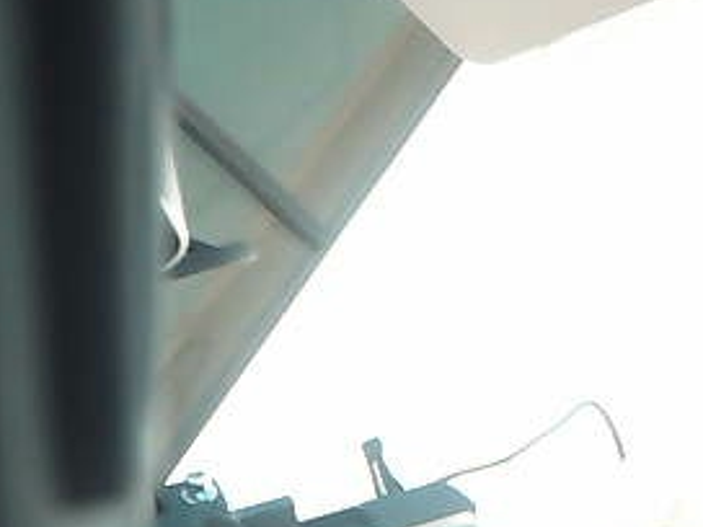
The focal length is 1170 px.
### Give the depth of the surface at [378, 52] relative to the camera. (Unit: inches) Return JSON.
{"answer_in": 153.5}

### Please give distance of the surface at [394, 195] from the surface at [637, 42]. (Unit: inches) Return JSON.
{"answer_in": 9.9}

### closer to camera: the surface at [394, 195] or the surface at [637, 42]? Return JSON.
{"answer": "surface at [637, 42]"}

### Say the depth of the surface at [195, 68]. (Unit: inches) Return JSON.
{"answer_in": 146.3}

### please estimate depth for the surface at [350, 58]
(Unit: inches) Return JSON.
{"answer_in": 152.3}

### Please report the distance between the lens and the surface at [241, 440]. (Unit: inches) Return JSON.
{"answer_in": 36.6}

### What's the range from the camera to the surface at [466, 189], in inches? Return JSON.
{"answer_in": 37.0}

